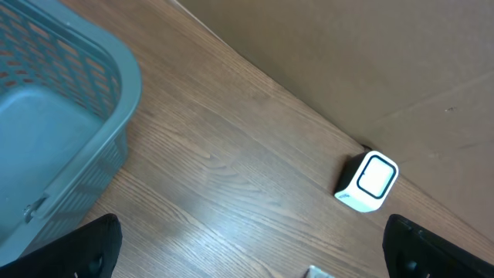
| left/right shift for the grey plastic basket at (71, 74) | 25 cm left |
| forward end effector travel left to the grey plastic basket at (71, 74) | 29 cm |
